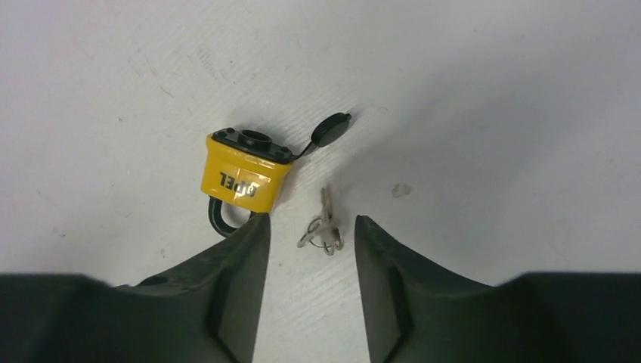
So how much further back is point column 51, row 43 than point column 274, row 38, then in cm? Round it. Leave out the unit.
3
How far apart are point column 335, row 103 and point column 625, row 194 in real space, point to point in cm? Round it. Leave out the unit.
16
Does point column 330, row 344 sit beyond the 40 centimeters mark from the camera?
No.
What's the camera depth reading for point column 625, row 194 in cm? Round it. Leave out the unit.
17
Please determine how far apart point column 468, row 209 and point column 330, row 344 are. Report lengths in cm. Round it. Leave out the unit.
13
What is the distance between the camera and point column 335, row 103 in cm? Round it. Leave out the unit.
19
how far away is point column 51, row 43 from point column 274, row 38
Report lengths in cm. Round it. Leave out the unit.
16
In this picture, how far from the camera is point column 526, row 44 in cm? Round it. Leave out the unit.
17
